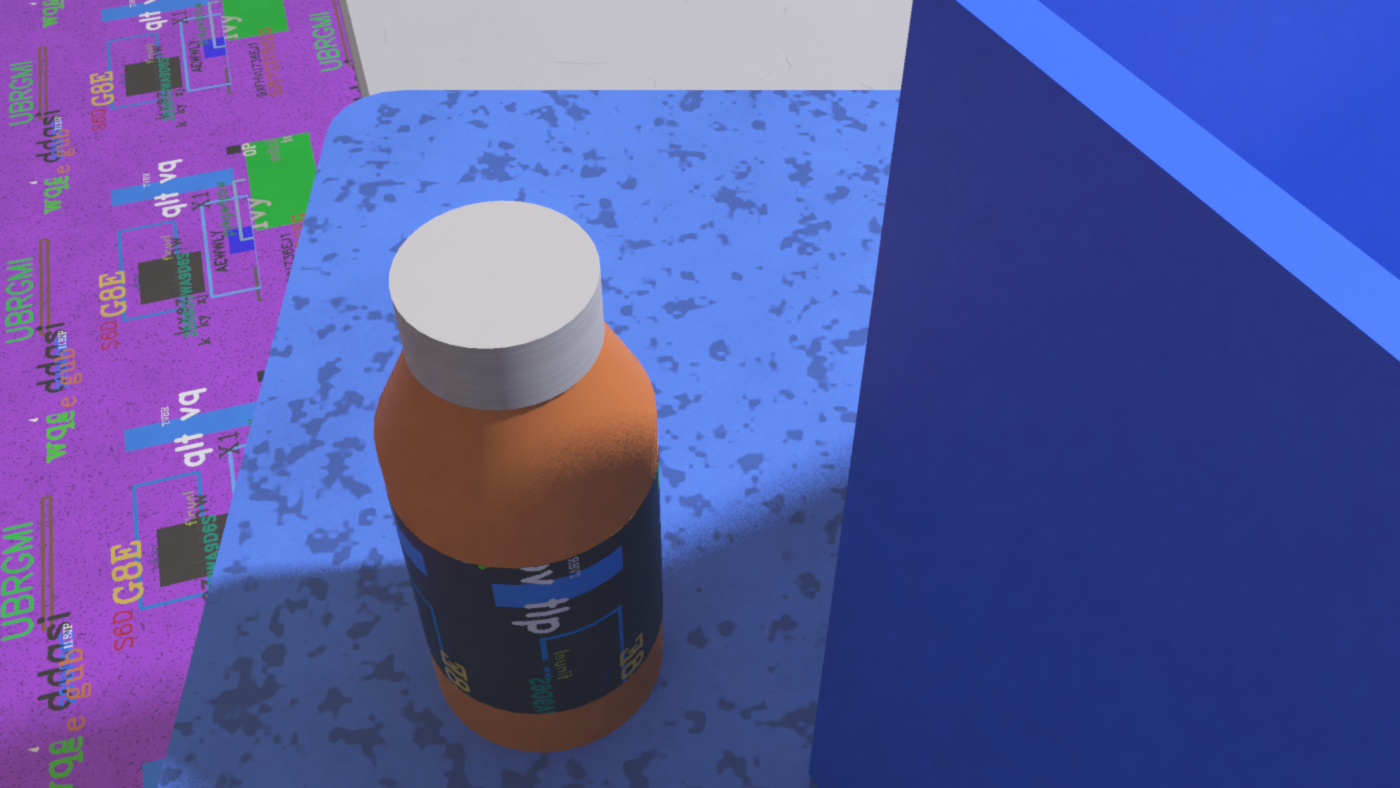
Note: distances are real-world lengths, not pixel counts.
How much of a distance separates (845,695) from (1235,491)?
116mm

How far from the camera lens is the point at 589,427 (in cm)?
21.2

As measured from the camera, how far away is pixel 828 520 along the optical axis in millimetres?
303

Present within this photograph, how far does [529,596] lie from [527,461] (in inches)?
1.14

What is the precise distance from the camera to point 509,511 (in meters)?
0.212

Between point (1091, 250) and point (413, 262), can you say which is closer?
point (1091, 250)

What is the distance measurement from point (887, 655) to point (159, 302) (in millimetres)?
1379

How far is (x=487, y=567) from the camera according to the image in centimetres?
22.2

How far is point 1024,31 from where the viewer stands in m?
0.130

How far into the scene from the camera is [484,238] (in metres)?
0.209

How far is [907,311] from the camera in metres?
0.164

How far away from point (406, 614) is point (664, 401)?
0.249 ft

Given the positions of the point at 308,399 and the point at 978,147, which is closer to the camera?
the point at 978,147

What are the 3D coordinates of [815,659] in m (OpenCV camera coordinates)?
(0.023, 0.052, 0.281)

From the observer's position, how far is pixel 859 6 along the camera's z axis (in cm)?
42.6

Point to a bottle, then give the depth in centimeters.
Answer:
[523, 477], 21.0 centimeters

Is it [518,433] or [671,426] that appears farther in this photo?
[671,426]

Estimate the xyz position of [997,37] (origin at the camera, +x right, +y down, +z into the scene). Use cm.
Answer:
(2.7, -3.2, 13.0)
